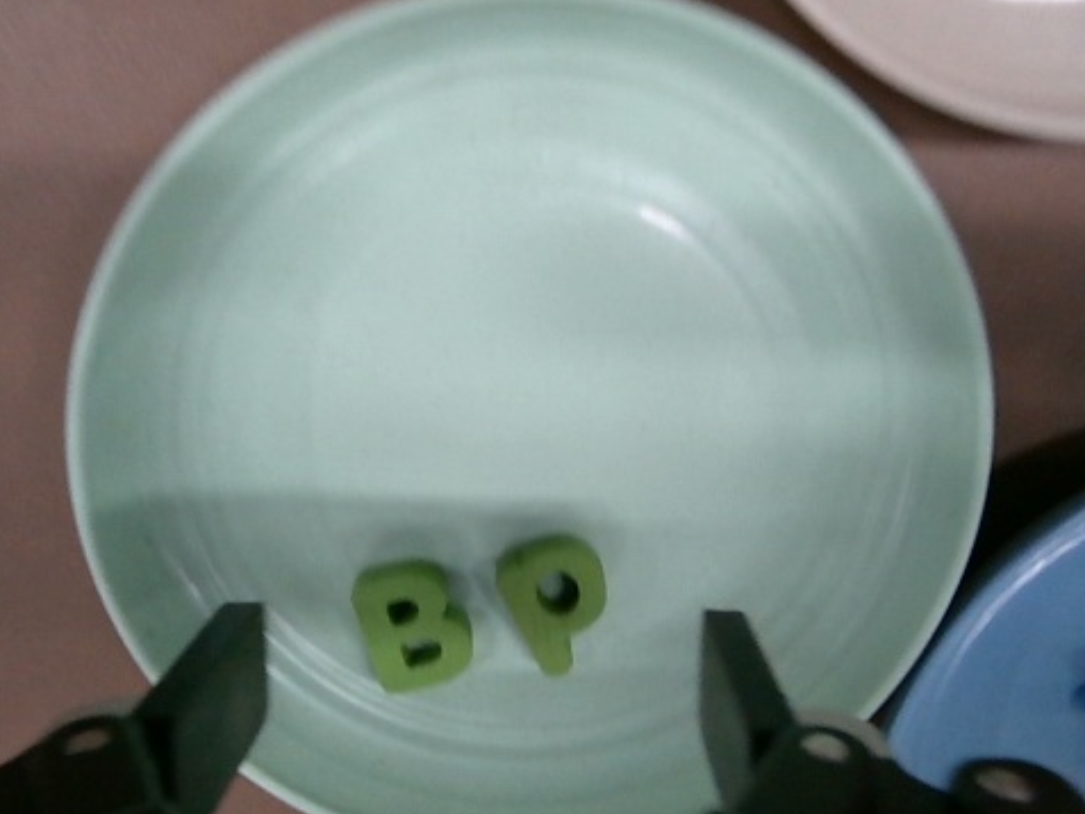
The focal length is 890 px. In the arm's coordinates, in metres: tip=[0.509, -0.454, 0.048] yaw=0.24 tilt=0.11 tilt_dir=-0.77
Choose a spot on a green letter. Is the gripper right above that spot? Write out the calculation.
Green letter: at (419, 633)
Spot straight below the gripper: (485, 551)
Error right in the picture ≈ -0.015 m
Error up in the picture ≈ -0.017 m
Picture right, in the arm's axes = (cos(yaw), sin(yaw)) = (cos(0.24), sin(0.24)) = (0.971, 0.238)
Picture up, in the arm's axes = (-sin(yaw), cos(yaw)) = (-0.238, 0.971)
Move = error right × picture right + error up × picture up = -0.015 × (0.971, 0.238) + (-0.017) × (-0.238, 0.971) = (-0.011, -0.020) m
Goal = tip + move = (0.509, -0.454) + (-0.011, -0.020) = (0.498, -0.474) m
Distance to move = √((-0.011)² + (-0.020)²) = 0.023 m
Lined up (within 0.02 m)? 0.023 ≥ 0.02, so no
